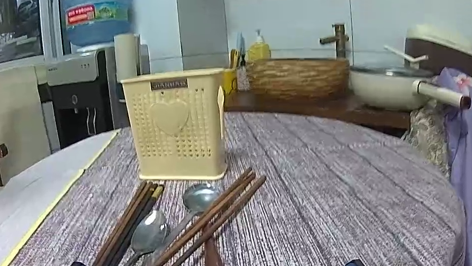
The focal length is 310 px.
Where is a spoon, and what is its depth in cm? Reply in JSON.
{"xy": [149, 235], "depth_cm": 30.3}
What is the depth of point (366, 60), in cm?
112.9
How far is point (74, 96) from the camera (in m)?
1.023
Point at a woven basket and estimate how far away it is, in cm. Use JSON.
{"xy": [274, 78], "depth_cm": 93.9}
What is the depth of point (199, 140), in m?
0.427
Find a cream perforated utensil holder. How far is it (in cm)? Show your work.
Location: (174, 110)
Edge pixels: (131, 127), (223, 123)
Size in the image = sqrt((223 - 131)**2 + (127 - 123)**2) = 92 px
Physical size ~ 13.3 cm
Distance = focal length * physical size / size in the image = 310 * 13.3 / 92 = 44.8 cm
